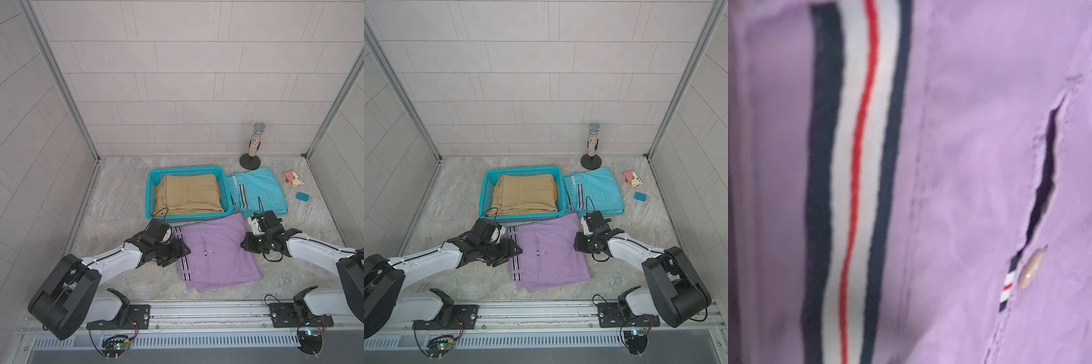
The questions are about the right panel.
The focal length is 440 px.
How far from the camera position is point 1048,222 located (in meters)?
0.187

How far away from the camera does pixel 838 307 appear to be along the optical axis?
10.0cm

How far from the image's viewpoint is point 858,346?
112 millimetres

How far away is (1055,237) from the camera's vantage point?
0.212m

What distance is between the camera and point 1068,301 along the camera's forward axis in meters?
0.268

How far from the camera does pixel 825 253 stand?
0.296 ft
